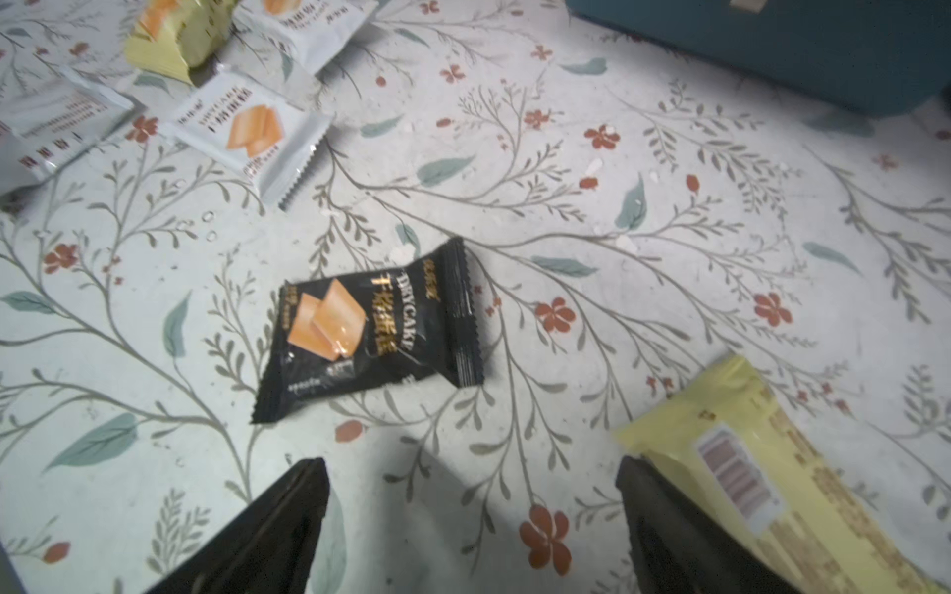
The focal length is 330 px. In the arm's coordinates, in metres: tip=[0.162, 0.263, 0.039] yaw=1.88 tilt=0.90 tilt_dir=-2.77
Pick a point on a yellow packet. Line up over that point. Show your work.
Yellow packet: at (721, 440)
Spot straight below the gripper: (479, 476)
Error right in the image: about 0.078 m
Error up in the image: about 0.012 m
Image right, in the arm's axes = (cos(yaw), sin(yaw)) = (cos(1.88), sin(1.88)) = (-0.304, 0.953)
Image up, in the arm's axes = (-sin(yaw), cos(yaw)) = (-0.953, -0.304)
Move = error right * image right + error up * image up = 0.078 * (-0.304, 0.953) + 0.012 * (-0.953, -0.304) = (-0.035, 0.071) m
Goal = tip + move = (0.162, 0.263) + (-0.035, 0.071) = (0.127, 0.334) m
Length of the move = sqrt((-0.035)^2 + 0.071^2) = 0.079 m
Lined up to begin with (within 0.02 m)? 0.079 >= 0.02, so no
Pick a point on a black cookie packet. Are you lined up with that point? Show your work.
Black cookie packet: at (374, 328)
Spot straight below the gripper: (479, 476)
Error right in the image: about -0.037 m
Error up in the image: about 0.045 m
Image right, in the arm's axes = (cos(yaw), sin(yaw)) = (cos(1.88), sin(1.88)) = (-0.304, 0.953)
Image up, in the arm's axes = (-sin(yaw), cos(yaw)) = (-0.953, -0.304)
Move = error right * image right + error up * image up = -0.037 * (-0.304, 0.953) + 0.045 * (-0.953, -0.304) = (-0.032, -0.049) m
Goal = tip + move = (0.162, 0.263) + (-0.032, -0.049) = (0.130, 0.214) m
Length of the move = sqrt((-0.032)^2 + (-0.049)^2) = 0.059 m
Lined up (within 0.02 m)? 0.059 >= 0.02, so no
